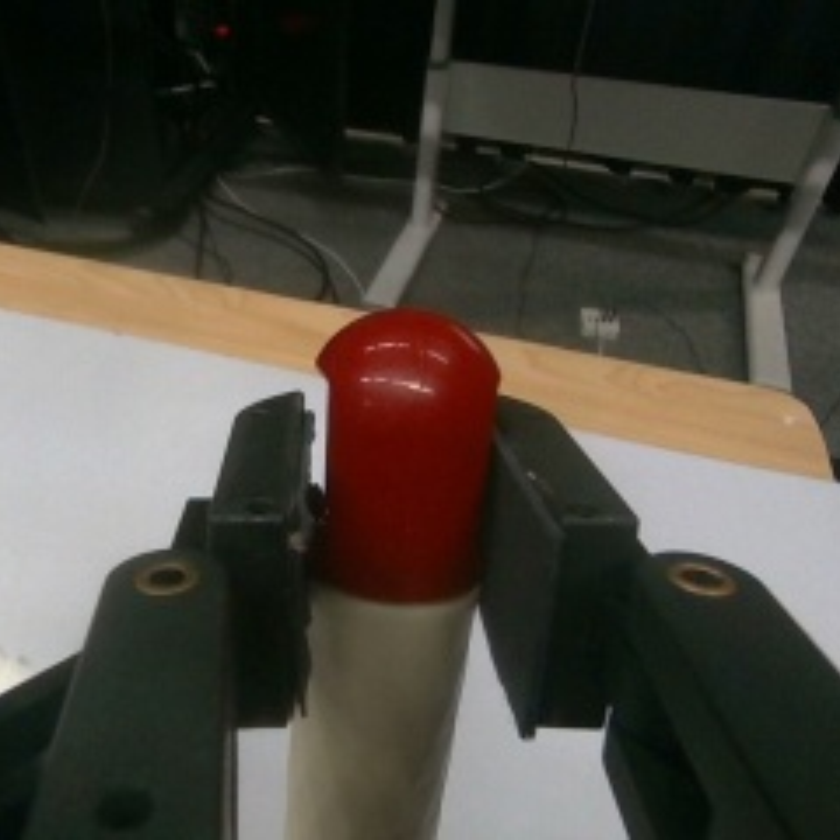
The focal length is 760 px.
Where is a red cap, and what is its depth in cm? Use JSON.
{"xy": [411, 369], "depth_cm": 8.2}
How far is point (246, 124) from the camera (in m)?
2.10
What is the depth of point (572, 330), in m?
1.52
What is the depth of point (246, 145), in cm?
212.3
